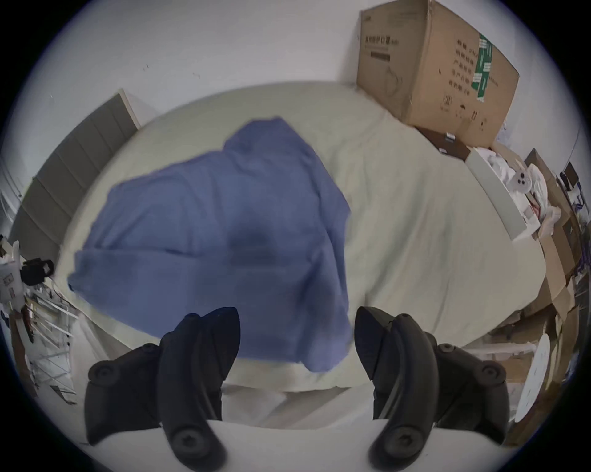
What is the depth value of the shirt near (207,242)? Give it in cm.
24.7 centimeters.
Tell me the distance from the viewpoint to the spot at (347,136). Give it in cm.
36.0 centimeters.
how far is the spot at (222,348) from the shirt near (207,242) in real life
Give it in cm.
20.4 centimeters.
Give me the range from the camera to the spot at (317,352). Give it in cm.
15.4 centimeters.
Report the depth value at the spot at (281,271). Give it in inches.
8.5 inches.
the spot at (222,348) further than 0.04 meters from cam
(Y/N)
Y.
